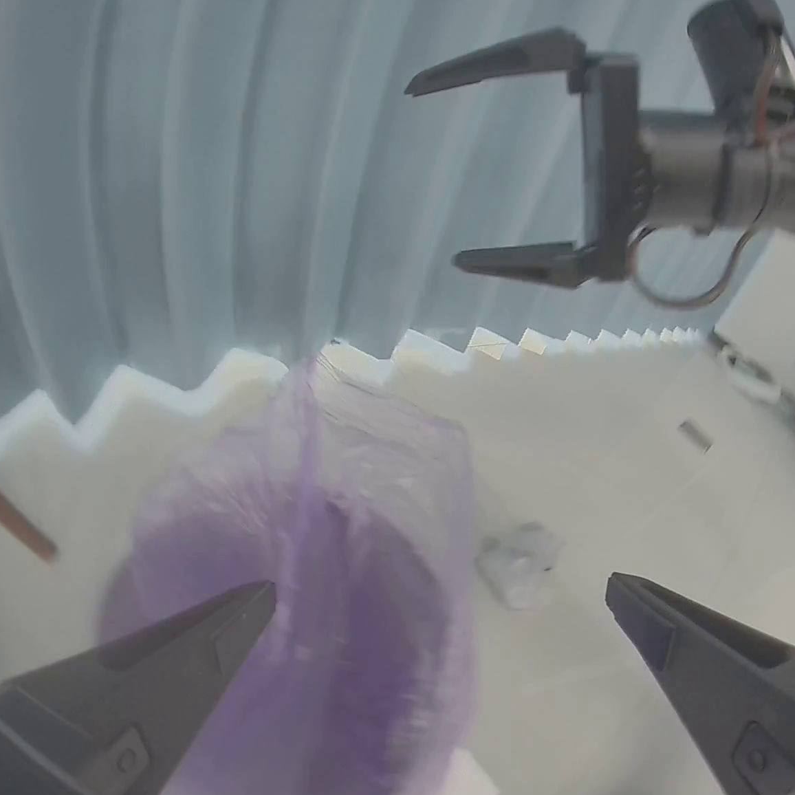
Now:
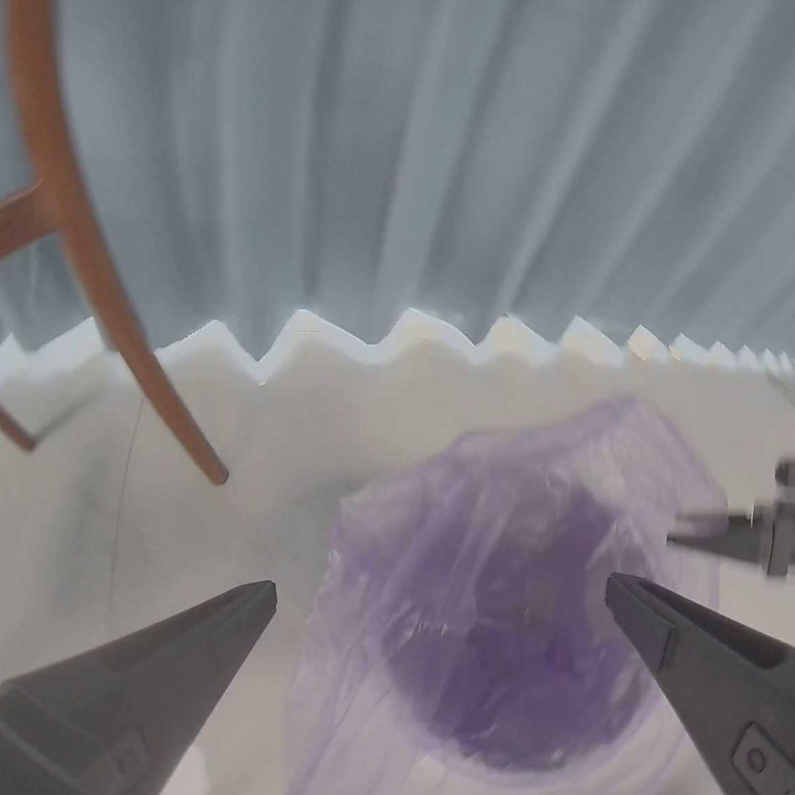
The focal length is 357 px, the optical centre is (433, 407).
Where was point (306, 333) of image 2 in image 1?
[128, 391]
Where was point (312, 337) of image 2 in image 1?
[135, 394]
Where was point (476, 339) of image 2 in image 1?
[300, 369]
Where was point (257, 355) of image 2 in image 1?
[73, 422]
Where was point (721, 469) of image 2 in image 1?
[591, 447]
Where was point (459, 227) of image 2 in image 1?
[253, 258]
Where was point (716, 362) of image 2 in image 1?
[573, 348]
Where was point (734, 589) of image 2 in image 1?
[630, 564]
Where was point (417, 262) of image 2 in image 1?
[220, 300]
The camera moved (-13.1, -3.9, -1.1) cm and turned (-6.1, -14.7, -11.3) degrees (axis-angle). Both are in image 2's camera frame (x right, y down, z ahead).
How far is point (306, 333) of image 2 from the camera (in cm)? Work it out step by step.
Match in image 1: (128, 391)
Lens distortion: too large to triangulate
Depth by eye ~ 61.0 cm
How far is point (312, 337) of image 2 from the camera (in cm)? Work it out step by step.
Match in image 1: (135, 394)
Lens distortion: too large to triangulate
Depth by eye ~ 61.0 cm
